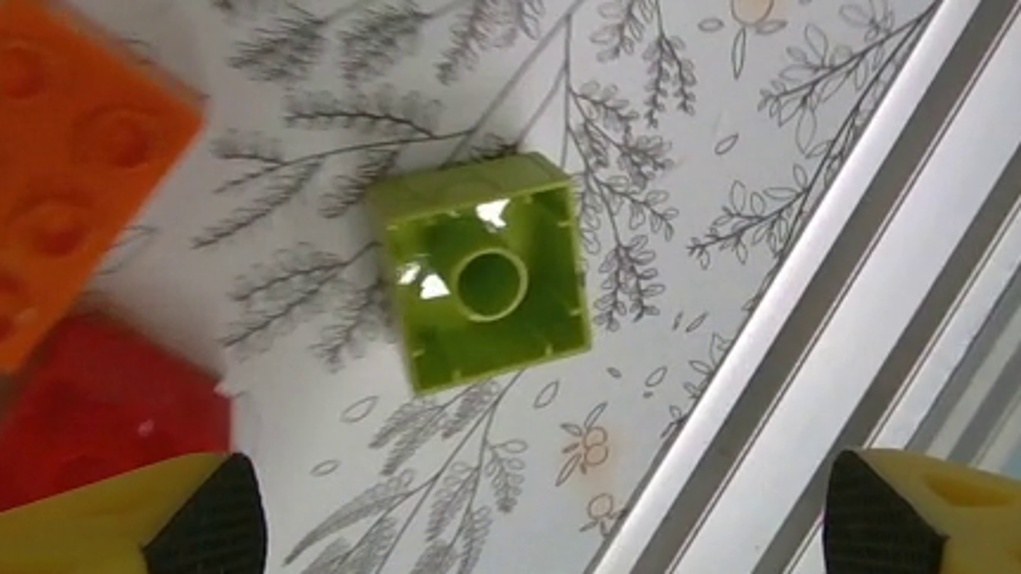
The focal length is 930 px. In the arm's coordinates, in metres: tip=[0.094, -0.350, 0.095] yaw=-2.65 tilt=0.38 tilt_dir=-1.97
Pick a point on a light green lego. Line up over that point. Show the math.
Light green lego: at (483, 271)
Going straight down, the gripper lands at: (428, 296)
Error right in the picture ≈ 0.009 m
Error up in the picture ≈ 0.003 m
Picture right, in the arm's axes = (cos(yaw), sin(yaw)) = (cos(-2.65), sin(-2.65)) = (-0.882, -0.472)
Picture up, in the arm's axes = (-sin(yaw), cos(yaw)) = (0.472, -0.882)
Move = error right × picture right + error up × picture up = 0.009 × (-0.882, -0.472) + 0.003 × (0.472, -0.882) = (-0.007, -0.007) m
Goal = tip + move = (0.094, -0.350) + (-0.007, -0.007) = (0.087, -0.357) m
Length of the move = √((-0.007)² + (-0.007)²) = 0.010 m
Lined up before the move (within 0.02 m)? 0.010 < 0.02, so yes
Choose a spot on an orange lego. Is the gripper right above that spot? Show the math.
Orange lego: at (8, 174)
Going straight down, the gripper lands at: (428, 296)
Error right in the picture ≈ -0.058 m
Error up in the picture ≈ 0.027 m
Picture right, in the arm's axes = (cos(yaw), sin(yaw)) = (cos(-2.65), sin(-2.65)) = (-0.882, -0.472)
Picture up, in the arm's axes = (-sin(yaw), cos(yaw)) = (0.472, -0.882)
Move = error right × picture right + error up × picture up = -0.058 × (-0.882, -0.472) + 0.027 × (0.472, -0.882) = (0.064, 0.004) m
Goal = tip + move = (0.094, -0.350) + (0.064, 0.004) = (0.158, -0.346) m
Length of the move = √(0.064² + 0.004²) = 0.064 m
Lined up (within 0.02 m)? 0.064 ≥ 0.02, so no
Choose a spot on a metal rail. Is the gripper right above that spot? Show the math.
Metal rail: at (946, 228)
Going straight down, the gripper lands at: (428, 296)
Error right in the picture ≈ 0.119 m
Error up in the picture ≈ -0.006 m (measured parallel to the ground, though from here the point appears above the landing spot)
Picture right, in the arm's axes = (cos(yaw), sin(yaw)) = (cos(-2.65), sin(-2.65)) = (-0.882, -0.472)
Picture up, in the arm's axes = (-sin(yaw), cos(yaw)) = (0.472, -0.882)
Move = error right × picture right + error up × picture up = 0.119 × (-0.882, -0.472) + (-0.006) × (0.472, -0.882) = (-0.108, -0.051) m
Goal = tip + move = (0.094, -0.350) + (-0.108, -0.051) = (-0.014, -0.401) m
Length of the move = √((-0.108)² + (-0.051)²) = 0.119 m
Lined up (within 0.02 m)? 0.119 ≥ 0.02, so no
